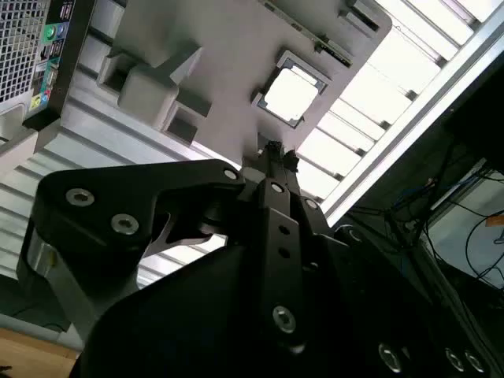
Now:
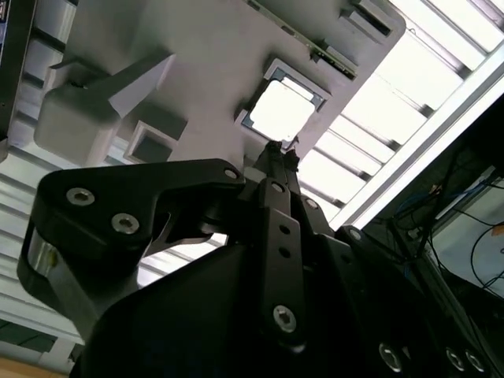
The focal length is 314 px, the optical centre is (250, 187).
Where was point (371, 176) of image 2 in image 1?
[365, 152]
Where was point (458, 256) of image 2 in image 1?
[453, 247]
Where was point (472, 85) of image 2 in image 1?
[448, 73]
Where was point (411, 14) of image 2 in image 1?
[396, 14]
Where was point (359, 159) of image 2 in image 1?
[355, 137]
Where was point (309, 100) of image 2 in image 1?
[314, 85]
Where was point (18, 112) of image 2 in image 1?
[70, 97]
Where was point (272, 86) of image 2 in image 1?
[283, 73]
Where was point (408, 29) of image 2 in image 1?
[394, 26]
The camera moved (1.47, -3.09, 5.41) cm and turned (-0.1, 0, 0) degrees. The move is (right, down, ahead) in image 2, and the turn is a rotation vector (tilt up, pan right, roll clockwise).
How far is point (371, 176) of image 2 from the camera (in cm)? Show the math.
Match in image 1: (365, 152)
Lens distortion: small
Corrected for the turn = (365, 152) rotated by (0.1, 0, 0) degrees = (365, 151)
Parallax in y = 151 - 176 = -25 px
Pixels from centre = 151 - 187 = -36 px
Depth = (focal length * move down - pixels from centre * move ahead) / parallax = (314 * (-3.09) - (-36) * 5.41) / (-25) = (-970.26 - (-194.76)) / (-25) = -775.5 / (-25) = 31.0 cm
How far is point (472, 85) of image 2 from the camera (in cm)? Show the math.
Match in image 1: (448, 73)
Lens distortion: small
Corrected for the turn = (448, 73) rotated by (0.1, 0, 0) degrees = (448, 72)
Parallax in x = 448 - 472 = -24 px
Pixels from centre = 448 - 250 = 198 px
Depth = (focal length * move right - pixels from centre * move ahead) / parallax = (314 * 1.47 - 198 * 5.41) / (-24) = (461.58 - 1071.18) / (-24) = -609.6 / (-24) = 25.4 cm
